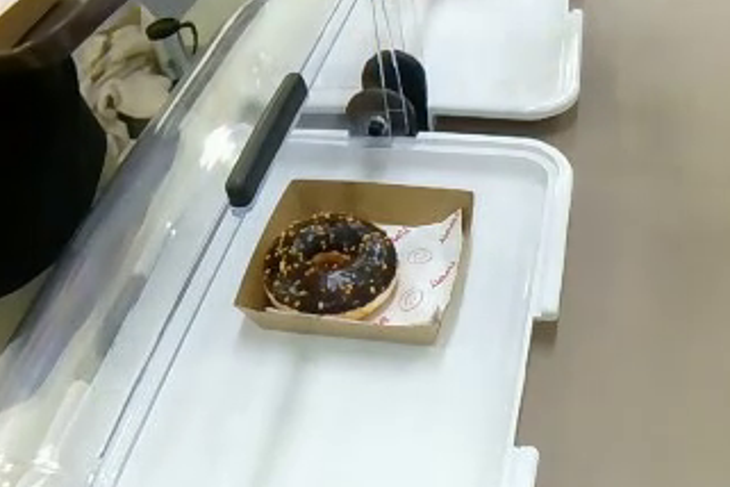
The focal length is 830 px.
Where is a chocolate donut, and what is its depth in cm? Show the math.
Position in the image: (333, 262)
Edges: (264, 266), (396, 266)
Size in the image = 396 - 264 = 132 px
Actual size: about 9.1 cm
Depth = focal length * actual size / size in the image = 830 * 9.1 / 132 = 57.2 cm
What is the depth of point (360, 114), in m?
0.636
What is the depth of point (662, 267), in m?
0.570
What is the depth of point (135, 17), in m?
1.692
